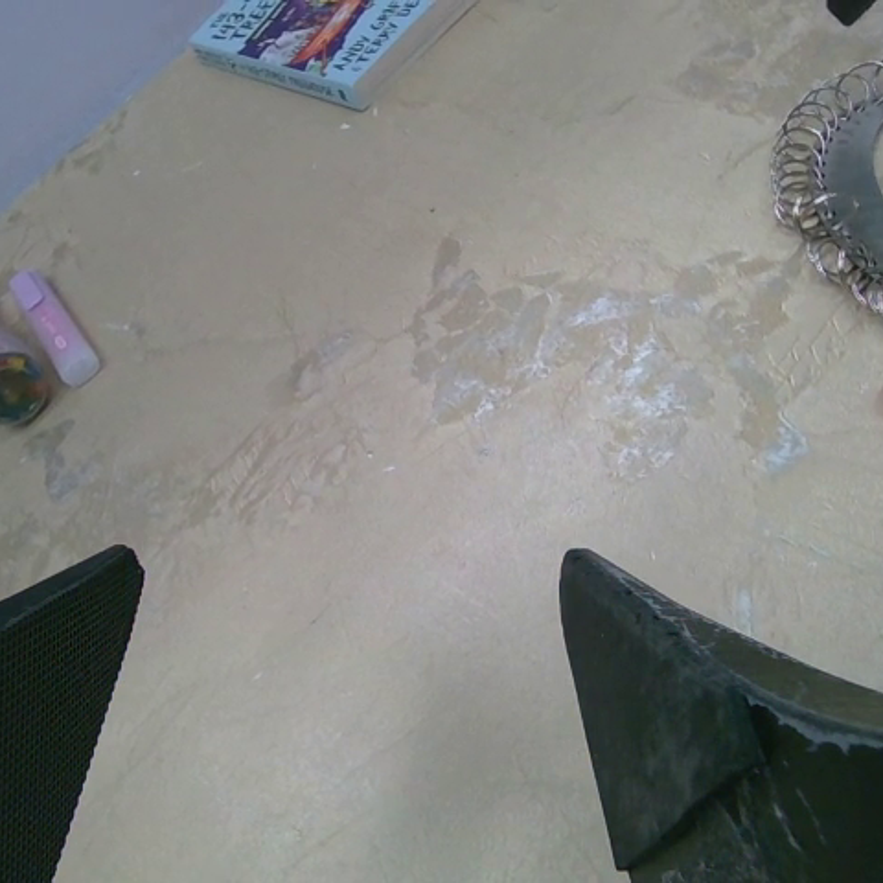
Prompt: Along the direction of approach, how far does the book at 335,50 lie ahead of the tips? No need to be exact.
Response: 17 inches

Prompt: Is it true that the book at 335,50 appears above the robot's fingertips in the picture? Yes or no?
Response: Yes

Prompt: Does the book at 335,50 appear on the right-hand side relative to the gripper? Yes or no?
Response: No

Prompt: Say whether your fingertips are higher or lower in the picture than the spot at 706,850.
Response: Higher

